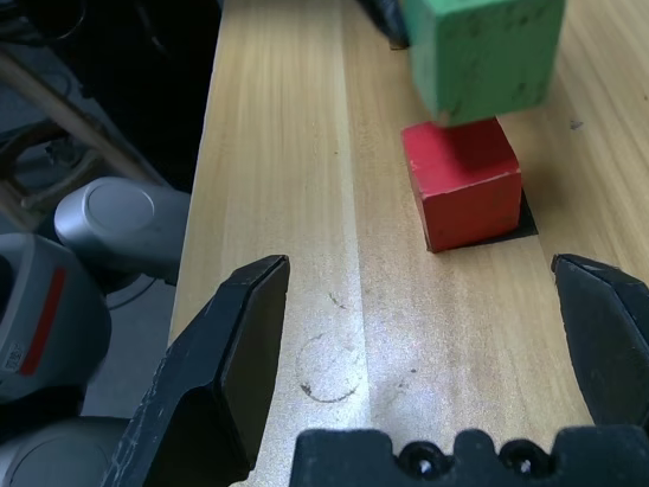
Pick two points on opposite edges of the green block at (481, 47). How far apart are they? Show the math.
True size ≈ 4.6 cm
Edges: (411, 47), (556, 47)
Size in the image = 556 - 411 = 145 px
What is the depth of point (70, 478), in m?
0.31
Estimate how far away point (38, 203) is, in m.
1.11
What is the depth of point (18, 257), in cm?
34.1
